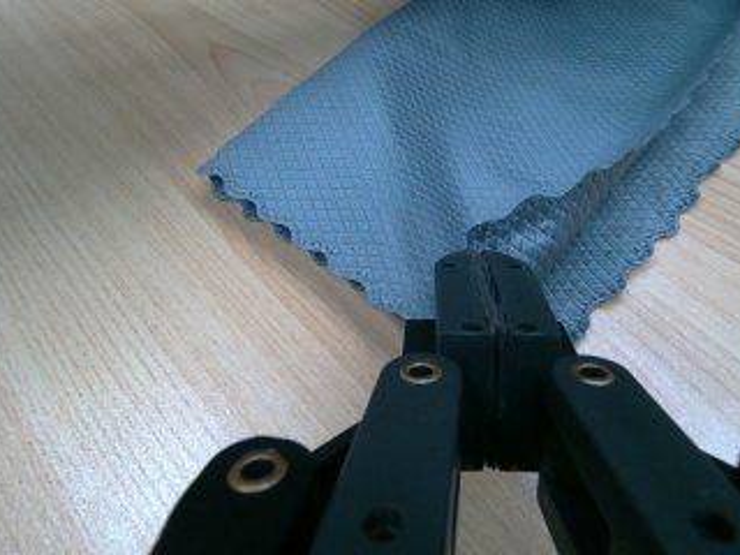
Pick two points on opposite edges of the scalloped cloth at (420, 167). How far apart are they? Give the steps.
Physical size: about 14.8 cm
Edges: (204, 167), (715, 167)
Size in pixels = 715 - 204 = 511 px
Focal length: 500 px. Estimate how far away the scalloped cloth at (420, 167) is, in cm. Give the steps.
Depth = focal length * physical size / size in pixels = 500 * 14.8 / 511 = 14.5 cm
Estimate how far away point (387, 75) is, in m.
0.151
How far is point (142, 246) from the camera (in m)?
0.141
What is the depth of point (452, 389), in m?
0.067
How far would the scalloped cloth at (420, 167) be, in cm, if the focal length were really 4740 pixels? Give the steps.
Depth = focal length * physical size / size in pixels = 4740 * 14.8 / 511 = 137.3 cm
